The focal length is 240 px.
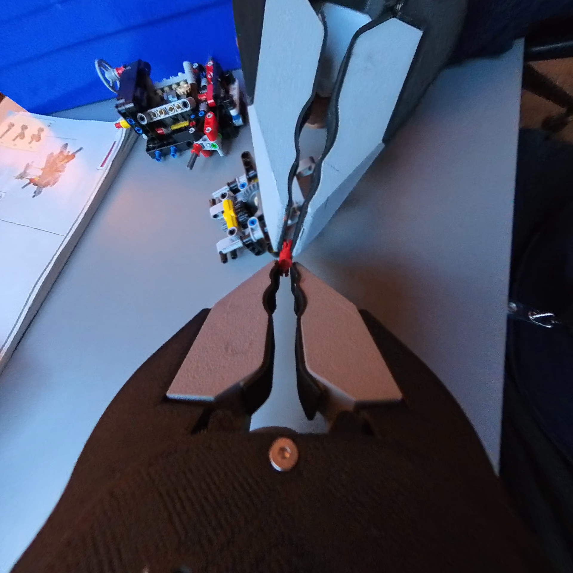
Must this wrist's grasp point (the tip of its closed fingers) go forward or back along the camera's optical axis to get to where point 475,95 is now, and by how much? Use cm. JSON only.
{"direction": "forward", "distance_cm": 3.3}

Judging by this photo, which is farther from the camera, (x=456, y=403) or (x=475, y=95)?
(x=475, y=95)

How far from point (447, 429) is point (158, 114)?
10.67 inches

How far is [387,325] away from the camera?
148 mm

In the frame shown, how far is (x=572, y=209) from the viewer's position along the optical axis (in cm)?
20.3

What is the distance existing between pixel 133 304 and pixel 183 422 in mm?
159

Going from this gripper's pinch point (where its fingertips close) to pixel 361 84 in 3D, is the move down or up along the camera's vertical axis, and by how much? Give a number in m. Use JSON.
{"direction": "up", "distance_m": 0.068}

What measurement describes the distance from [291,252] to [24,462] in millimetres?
229

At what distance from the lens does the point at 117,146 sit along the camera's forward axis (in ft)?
0.768

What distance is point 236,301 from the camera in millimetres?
99

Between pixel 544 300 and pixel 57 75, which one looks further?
pixel 57 75

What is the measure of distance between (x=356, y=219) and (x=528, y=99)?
4.505ft

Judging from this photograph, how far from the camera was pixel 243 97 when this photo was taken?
8.80 inches

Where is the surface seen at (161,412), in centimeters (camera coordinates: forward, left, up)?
(6.1, 3.2, -3.2)

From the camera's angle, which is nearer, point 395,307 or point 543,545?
point 395,307

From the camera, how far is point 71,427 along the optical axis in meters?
0.164

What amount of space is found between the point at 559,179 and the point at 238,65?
346 millimetres

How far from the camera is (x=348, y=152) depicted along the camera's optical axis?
0.346 feet

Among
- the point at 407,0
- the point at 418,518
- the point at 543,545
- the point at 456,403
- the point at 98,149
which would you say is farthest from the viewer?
the point at 98,149

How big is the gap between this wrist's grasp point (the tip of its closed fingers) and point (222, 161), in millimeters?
128

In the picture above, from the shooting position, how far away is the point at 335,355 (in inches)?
3.00

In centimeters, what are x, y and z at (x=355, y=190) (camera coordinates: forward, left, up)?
(18.1, -5.2, 7.2)

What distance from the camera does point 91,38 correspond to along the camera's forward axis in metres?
0.220

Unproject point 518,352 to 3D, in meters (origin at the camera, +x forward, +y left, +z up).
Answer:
(0.206, -0.199, -0.057)

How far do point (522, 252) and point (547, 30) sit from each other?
0.196m

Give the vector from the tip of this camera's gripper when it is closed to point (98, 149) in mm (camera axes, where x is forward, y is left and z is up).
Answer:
(91, 191, 124)

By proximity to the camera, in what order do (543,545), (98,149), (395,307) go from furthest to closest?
(98,149), (543,545), (395,307)
